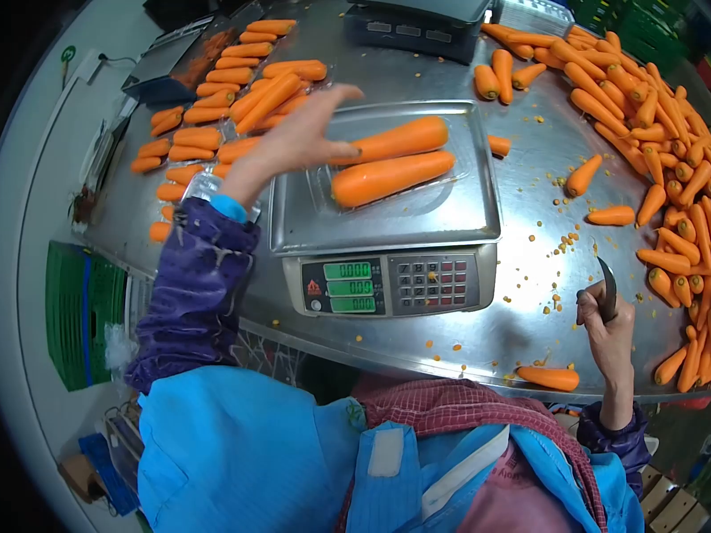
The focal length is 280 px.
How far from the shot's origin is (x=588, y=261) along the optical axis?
0.392 m

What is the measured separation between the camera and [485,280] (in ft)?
1.268

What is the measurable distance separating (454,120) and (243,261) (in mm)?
365

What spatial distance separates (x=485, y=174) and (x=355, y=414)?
34.4cm

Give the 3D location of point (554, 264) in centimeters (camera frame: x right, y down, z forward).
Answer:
(36.7, -0.5, 41.3)

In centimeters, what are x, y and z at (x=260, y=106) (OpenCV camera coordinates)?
(-20.9, -33.3, 48.4)

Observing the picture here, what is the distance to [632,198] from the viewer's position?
0.379m

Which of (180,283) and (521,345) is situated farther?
(521,345)

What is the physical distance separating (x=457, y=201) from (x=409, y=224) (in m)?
0.075

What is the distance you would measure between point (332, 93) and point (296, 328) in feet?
1.351

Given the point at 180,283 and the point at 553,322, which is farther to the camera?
the point at 553,322

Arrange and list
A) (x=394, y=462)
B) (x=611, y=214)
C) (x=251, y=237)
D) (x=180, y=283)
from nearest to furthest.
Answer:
(x=394, y=462) → (x=180, y=283) → (x=251, y=237) → (x=611, y=214)

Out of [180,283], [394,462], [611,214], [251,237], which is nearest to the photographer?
[394,462]

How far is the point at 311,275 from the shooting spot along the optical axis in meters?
0.434

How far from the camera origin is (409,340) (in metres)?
0.458

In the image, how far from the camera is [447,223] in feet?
1.165

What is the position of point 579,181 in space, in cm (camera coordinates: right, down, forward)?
(42.8, -17.2, 38.2)

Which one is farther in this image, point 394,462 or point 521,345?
point 521,345

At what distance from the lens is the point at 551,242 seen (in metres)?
0.417

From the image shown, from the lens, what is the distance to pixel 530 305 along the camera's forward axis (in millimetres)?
415

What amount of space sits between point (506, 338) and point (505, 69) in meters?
0.582

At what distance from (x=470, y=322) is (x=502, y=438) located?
0.300m

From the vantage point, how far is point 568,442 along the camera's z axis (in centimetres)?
15.7
